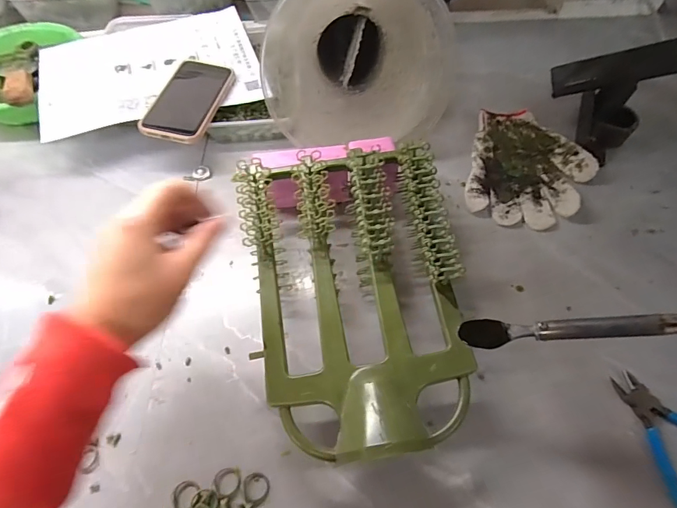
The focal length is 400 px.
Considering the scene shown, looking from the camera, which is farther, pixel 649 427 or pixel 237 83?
pixel 237 83

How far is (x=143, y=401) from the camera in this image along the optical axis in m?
0.39

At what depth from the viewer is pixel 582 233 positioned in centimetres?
47.0

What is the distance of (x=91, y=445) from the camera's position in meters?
0.37

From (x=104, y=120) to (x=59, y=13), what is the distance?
0.35m

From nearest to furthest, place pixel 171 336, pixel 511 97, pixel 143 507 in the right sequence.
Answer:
pixel 143 507 → pixel 171 336 → pixel 511 97

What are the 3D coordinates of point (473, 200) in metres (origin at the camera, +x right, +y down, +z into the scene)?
(0.167, -0.066, 0.492)

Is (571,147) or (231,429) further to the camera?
(571,147)

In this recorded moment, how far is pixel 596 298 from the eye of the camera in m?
0.42

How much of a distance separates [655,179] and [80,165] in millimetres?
779

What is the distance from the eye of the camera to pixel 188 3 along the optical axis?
25.90 inches

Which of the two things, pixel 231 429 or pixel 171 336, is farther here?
pixel 171 336

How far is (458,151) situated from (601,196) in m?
0.19

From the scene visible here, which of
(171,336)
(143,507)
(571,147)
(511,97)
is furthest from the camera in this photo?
(511,97)

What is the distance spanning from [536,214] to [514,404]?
235 mm

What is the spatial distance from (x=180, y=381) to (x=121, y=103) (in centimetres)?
38.2

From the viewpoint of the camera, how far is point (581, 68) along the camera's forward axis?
0.51m

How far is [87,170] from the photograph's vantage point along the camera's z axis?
1.824ft

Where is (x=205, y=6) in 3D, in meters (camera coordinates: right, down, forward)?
(-0.220, -0.410, 0.661)

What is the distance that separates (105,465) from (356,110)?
1.624ft

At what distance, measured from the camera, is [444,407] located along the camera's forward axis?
0.37 meters

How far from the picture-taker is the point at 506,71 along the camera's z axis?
0.69 metres

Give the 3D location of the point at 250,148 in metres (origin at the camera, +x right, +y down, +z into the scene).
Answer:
(-0.126, -0.151, 0.573)
